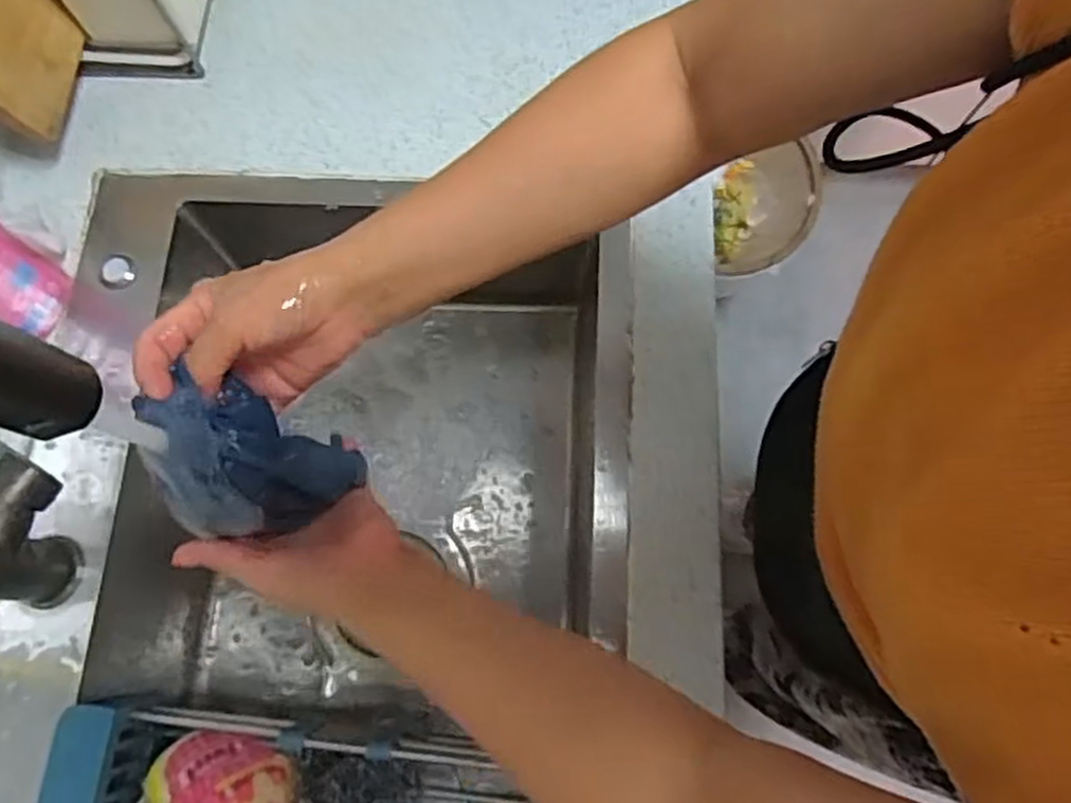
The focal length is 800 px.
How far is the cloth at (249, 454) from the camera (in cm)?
44.8
